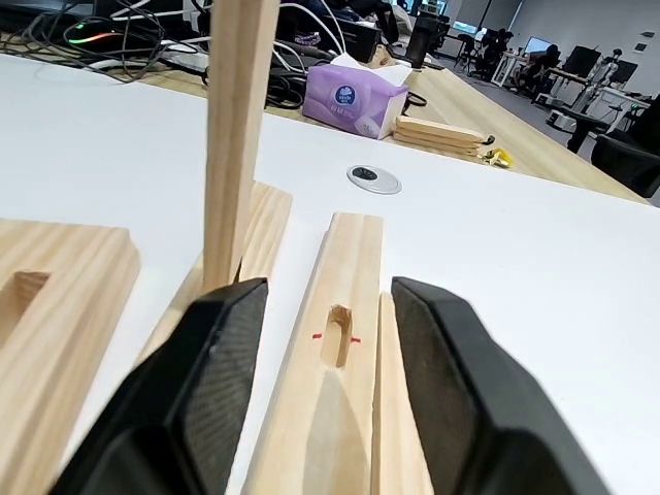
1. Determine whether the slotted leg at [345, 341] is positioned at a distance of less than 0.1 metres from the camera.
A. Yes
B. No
B.
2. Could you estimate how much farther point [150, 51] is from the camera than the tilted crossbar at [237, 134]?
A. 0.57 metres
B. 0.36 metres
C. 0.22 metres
B.
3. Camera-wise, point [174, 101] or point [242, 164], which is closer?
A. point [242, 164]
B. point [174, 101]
A.
